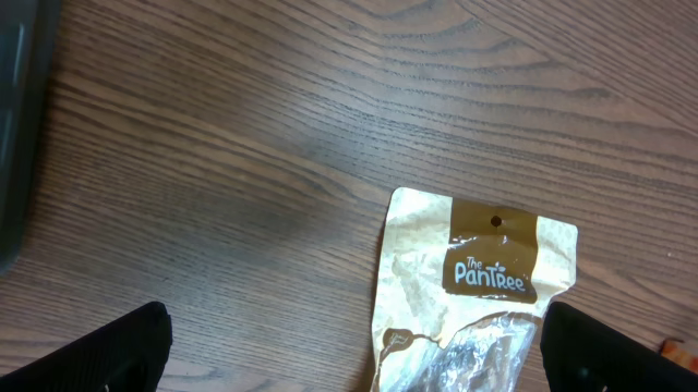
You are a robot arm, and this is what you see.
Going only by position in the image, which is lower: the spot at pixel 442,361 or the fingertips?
the spot at pixel 442,361
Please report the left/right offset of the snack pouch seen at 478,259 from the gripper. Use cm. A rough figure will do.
right: 9
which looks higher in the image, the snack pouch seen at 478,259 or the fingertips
the snack pouch seen at 478,259
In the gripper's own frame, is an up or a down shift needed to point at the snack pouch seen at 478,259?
down
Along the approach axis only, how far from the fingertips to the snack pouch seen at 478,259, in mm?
141
